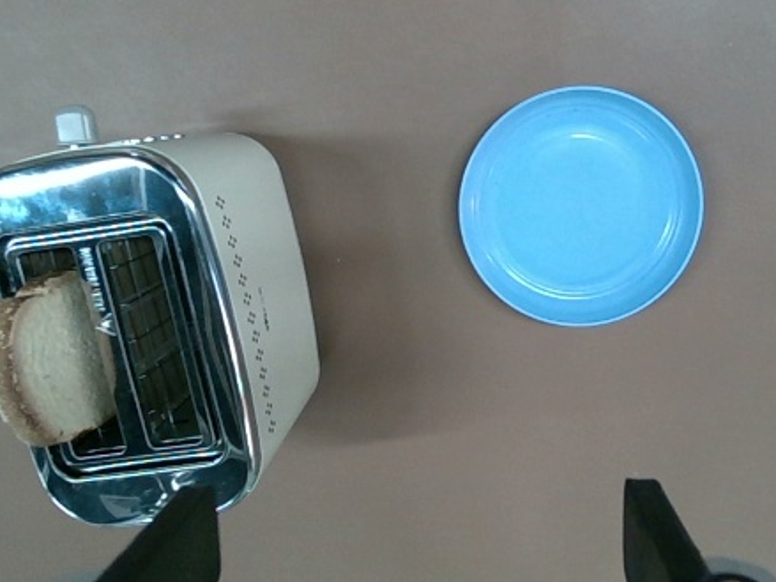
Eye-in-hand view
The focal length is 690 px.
In normalised coordinates running from -1 at the right edge to +1 at the left edge, is the toaster's horizontal coordinate negative or positive? Positive
Laying a cloth over one half of the frame, left or right, which half leaves the blue plate at 582,206 covered? Right
Which half of the photo could be discarded by mistake without losing the toaster, left or right? Right
